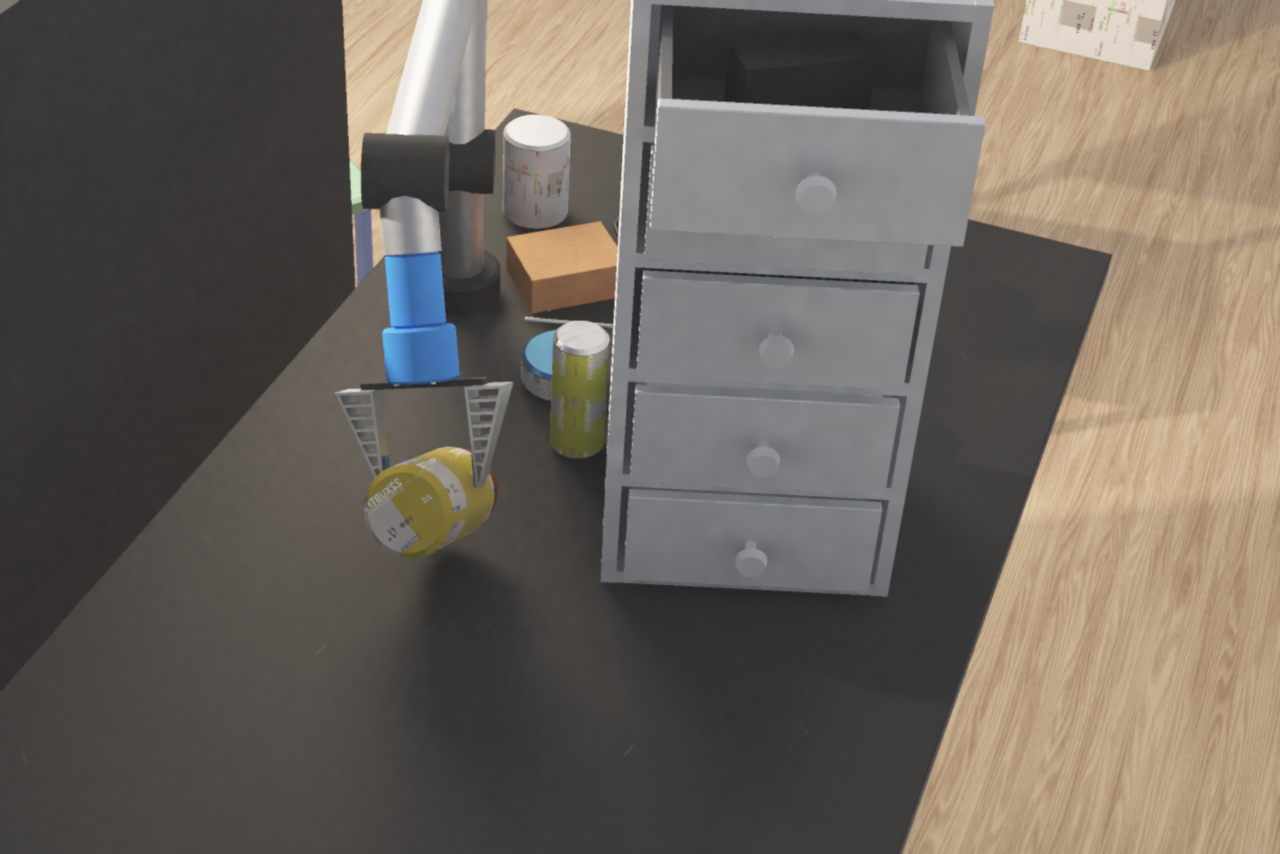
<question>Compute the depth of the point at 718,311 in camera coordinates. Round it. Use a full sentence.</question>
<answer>From the viewpoint of this photo, the point at 718,311 is 5ft away.</answer>
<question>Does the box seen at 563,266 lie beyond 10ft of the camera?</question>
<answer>no</answer>
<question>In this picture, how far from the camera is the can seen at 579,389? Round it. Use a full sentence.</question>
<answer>Along the camera's viewing axis, the can seen at 579,389 is 6ft out.</answer>
